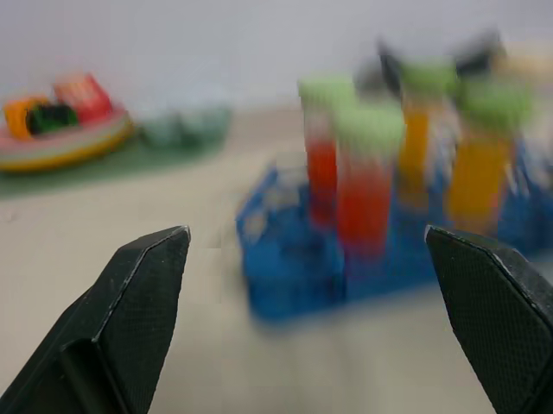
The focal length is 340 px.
Input: Now find how far the rack at (285,275) is from the spot at (125,303). Report lengths in cm. Leave out the unit.
Output: 12.4
Input: Let me know the depth of the rack at (285,275). Report lengths in cm. Leave out the unit.
Output: 18.2
Input: Which has more distance from the camera: the spot at (445,235) or the spot at (435,220)?
Output: spot at (435,220)
Input: For my depth test, please say which of the spot at (175,241) and the spot at (125,303) is the farther object.
Output: spot at (175,241)
Input: For this image, determine the depth of the spot at (249,280). Report lengths in cm. Leave out the unit.
Output: 18.1
Input: Depth estimate for the spot at (159,345), please. Report lengths in cm. Leave out the unit.
Output: 7.6
Input: Kindly provide the distance between the spot at (435,220) and the spot at (175,241). Report lengths in cm. Leave out the unit.
Output: 17.0
